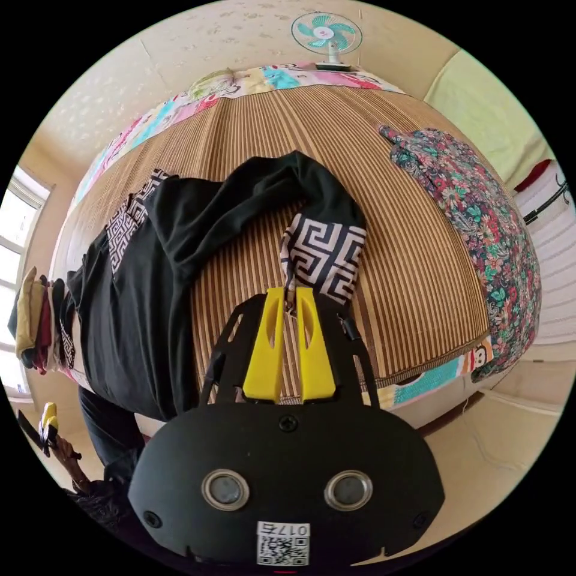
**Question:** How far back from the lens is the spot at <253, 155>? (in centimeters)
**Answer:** 26.3 cm.

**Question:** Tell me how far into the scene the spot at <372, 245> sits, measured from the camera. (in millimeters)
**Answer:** 200 mm.

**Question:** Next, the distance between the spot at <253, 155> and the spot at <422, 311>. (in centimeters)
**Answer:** 39.4 cm.

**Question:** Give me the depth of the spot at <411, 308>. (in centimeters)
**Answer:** 18.0 cm.

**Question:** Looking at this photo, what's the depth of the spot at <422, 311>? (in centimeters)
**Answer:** 17.8 cm.

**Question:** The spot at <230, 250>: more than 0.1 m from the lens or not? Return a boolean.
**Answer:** True

